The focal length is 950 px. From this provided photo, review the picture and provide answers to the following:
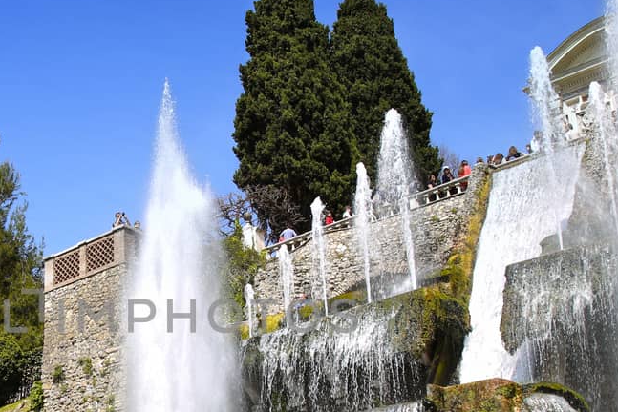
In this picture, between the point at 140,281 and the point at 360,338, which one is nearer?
the point at 360,338

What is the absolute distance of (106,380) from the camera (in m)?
18.5

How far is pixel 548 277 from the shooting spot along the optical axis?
1546cm

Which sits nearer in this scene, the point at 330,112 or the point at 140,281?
the point at 140,281

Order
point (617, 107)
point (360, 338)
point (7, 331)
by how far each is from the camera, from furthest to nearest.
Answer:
1. point (7, 331)
2. point (617, 107)
3. point (360, 338)

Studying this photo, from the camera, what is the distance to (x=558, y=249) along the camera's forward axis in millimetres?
18925

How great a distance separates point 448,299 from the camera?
1484 centimetres

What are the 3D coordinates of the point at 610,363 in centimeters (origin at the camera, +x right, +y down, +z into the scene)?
(421, 229, 1433)

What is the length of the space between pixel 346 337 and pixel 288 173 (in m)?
10.5

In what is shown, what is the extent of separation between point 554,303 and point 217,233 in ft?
23.0

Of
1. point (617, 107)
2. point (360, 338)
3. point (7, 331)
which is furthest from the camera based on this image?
point (7, 331)

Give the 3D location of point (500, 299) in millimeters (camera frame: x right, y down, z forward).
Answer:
(3489, 1792, 18529)

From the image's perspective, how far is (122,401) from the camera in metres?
18.0

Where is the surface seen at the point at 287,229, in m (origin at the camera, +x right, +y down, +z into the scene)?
(-0.52, 0.56, 22.50)

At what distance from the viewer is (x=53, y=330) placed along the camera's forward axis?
65.8 feet

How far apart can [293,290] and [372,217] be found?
235cm

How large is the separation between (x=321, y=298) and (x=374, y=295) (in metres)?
1.35

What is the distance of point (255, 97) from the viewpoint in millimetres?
26362

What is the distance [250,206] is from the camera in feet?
84.9

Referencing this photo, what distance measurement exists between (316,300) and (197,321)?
340 cm

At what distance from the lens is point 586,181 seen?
20.1 metres

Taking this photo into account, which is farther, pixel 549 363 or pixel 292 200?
pixel 292 200

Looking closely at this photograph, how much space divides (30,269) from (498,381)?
17.8 metres
